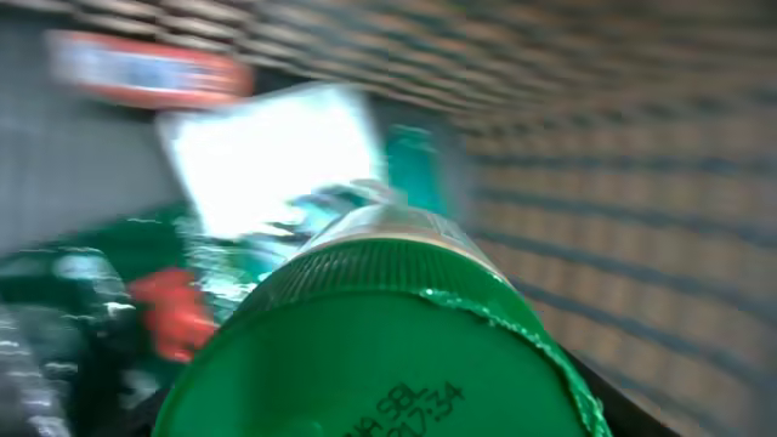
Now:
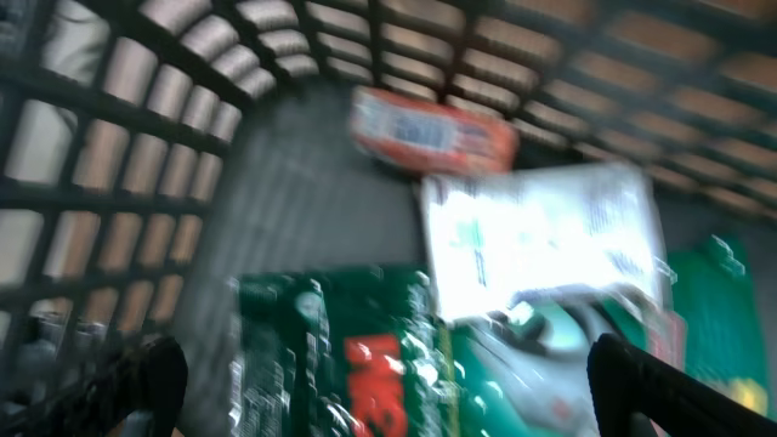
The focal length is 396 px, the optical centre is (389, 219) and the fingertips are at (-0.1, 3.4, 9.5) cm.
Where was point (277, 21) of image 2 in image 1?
out of view
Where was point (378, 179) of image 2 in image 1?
[105, 122]
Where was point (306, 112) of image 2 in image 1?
out of view
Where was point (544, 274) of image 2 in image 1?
[297, 181]
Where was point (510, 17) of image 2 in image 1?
out of view
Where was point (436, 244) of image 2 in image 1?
[191, 178]
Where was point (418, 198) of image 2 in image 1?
[157, 137]
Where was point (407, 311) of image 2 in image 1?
[179, 241]
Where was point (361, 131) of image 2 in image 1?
[71, 77]
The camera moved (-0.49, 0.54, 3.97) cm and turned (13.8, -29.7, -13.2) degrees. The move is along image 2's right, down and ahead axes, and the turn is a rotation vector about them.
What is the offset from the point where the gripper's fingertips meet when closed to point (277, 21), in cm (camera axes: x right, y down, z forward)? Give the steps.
In image 1: out of view, so can't triangulate
Depth ≈ 17.7 cm
Right of the camera ≈ -5.1 cm
Down from the camera ≈ -9.0 cm
Offset = (right, down, depth) - fingertips = (-5.1, -9.0, 17.7) - (-0.1, 3.4, 9.5) = (-5.0, -12.4, 8.2) cm
If I closed now, would that point be between the fingertips? no
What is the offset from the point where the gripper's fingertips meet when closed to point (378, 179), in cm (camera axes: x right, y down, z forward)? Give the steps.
In image 1: (105, 122)
Lens distortion: small, but there's too little parallax to triangulate reliably
Depth ≈ 23.3 cm
Right of the camera = (x - centre x) · depth / focal length = (378 - 389) · 23.3 / 396 = -0.6 cm
Down from the camera = (y - centre y) · depth / focal length = (179 - 219) · 23.3 / 396 = -2.4 cm
Offset = (right, down, depth) - fingertips = (-0.6, -2.4, 23.3) - (-0.1, 3.4, 9.5) = (-0.5, -5.8, 13.8) cm
If I closed now, would that point be between the fingertips? no
